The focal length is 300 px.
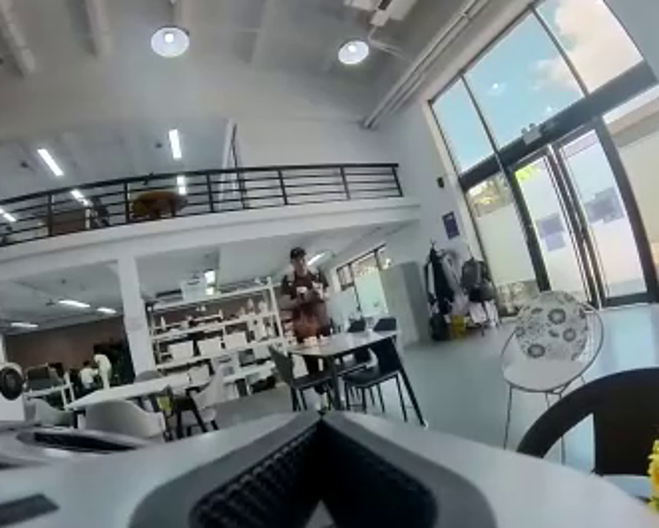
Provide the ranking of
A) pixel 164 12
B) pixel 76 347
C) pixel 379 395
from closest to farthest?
pixel 379 395 < pixel 164 12 < pixel 76 347

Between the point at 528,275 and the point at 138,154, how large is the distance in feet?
21.83

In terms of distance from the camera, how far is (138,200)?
357.9 cm

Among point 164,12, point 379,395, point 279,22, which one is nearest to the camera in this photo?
point 379,395

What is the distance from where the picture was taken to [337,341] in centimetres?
230.6

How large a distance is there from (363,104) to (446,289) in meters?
3.85

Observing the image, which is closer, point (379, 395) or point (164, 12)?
point (379, 395)

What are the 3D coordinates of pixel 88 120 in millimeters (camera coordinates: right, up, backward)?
(-3740, 2227, -3665)

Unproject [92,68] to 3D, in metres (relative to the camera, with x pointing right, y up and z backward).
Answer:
(-3.462, 2.858, -3.250)

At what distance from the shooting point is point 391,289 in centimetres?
543.7

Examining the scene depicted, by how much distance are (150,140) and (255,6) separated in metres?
2.74

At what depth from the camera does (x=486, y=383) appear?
2.39 m

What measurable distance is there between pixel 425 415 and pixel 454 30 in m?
4.86

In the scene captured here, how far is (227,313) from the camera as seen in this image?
407.1 cm

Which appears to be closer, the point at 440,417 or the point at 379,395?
the point at 440,417

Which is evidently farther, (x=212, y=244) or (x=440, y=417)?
(x=212, y=244)

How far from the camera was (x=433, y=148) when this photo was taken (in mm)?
4776

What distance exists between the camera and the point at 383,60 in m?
4.88

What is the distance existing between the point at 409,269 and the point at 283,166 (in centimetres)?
276.7

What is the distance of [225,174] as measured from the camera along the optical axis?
439.7 centimetres

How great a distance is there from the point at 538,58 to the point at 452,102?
5.262ft

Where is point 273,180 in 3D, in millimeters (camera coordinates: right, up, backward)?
(-894, 1342, -4687)

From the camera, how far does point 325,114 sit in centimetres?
509.0
